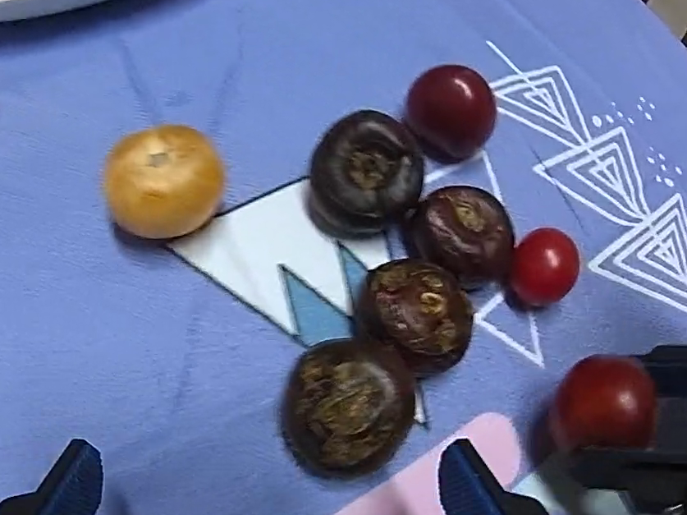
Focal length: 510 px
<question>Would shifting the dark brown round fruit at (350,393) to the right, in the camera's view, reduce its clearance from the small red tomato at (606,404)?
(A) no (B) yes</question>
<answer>(B) yes</answer>
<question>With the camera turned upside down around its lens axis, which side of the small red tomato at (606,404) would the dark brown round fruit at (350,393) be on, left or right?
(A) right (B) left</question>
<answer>(A) right</answer>
